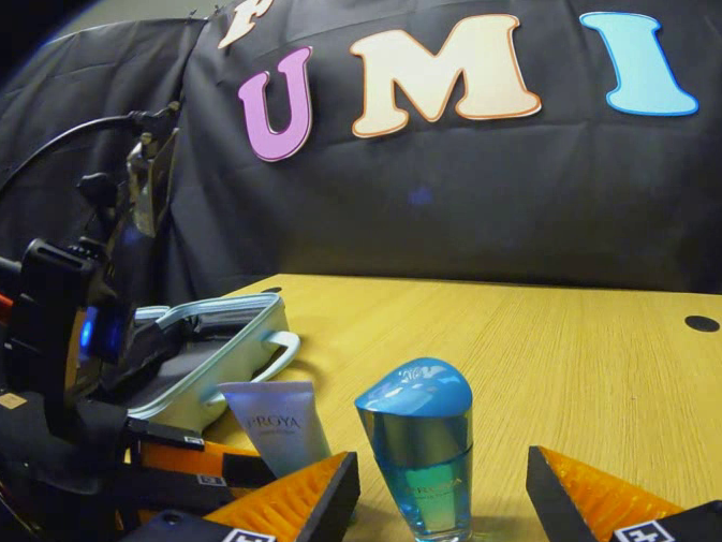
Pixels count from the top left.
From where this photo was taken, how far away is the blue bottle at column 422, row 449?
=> 11.6 cm
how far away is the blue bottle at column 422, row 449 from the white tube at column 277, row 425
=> 8.1 cm
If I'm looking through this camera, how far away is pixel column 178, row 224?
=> 118.7 cm
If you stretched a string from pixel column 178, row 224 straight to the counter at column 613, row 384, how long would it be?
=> 138.3 cm
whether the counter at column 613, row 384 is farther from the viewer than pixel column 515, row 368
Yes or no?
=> no
